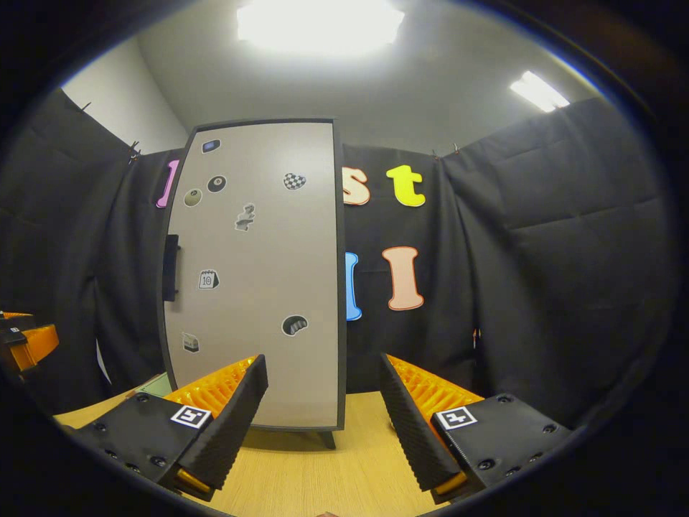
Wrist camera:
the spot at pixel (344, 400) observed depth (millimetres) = 369
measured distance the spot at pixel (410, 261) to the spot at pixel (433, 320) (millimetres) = 322
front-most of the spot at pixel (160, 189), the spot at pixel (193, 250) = spot at pixel (193, 250)
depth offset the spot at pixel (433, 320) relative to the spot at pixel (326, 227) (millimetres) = 519
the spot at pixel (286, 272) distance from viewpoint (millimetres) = 398
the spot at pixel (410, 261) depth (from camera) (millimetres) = 1019
